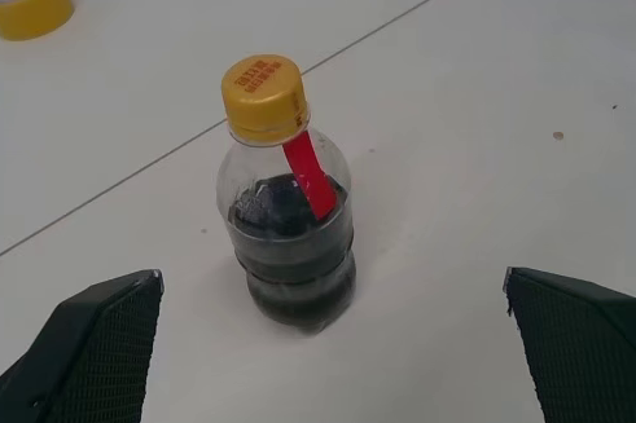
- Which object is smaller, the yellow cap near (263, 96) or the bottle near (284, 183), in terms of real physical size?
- The yellow cap.
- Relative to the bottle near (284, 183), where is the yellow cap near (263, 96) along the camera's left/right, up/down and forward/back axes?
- 1 centimetre left; 3 centimetres up; 3 centimetres back.
